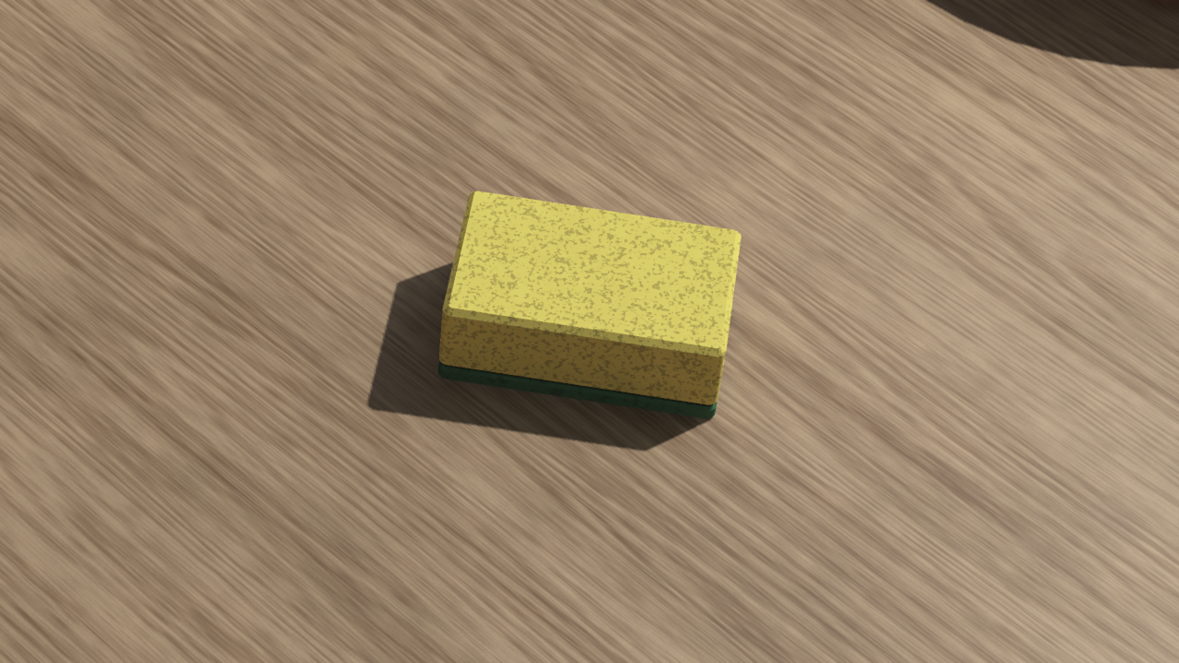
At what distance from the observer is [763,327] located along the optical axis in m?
1.044

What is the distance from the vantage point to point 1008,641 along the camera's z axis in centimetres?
95.4

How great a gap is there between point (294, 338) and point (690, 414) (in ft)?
0.454

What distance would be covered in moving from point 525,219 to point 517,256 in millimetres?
19

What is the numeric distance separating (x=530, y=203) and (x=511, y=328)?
0.058 m

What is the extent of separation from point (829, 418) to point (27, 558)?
274 mm

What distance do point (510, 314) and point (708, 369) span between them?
0.225 ft

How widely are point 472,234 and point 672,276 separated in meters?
0.070

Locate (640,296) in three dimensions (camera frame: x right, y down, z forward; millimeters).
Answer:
(17, -12, 1001)

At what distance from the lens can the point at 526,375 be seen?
1.005 m

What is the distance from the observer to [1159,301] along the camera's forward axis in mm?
1071

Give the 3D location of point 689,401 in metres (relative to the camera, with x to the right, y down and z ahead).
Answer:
(0.034, 0.023, 1.004)

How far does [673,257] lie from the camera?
1.016 m

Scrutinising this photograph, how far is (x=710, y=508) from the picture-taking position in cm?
98.3

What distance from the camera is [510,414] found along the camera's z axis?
3.295ft

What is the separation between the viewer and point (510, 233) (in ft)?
3.338

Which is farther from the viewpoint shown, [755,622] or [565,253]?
[565,253]

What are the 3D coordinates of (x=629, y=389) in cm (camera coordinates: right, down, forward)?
(1.4, 1.9, 100.4)

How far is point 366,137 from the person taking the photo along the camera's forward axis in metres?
1.095
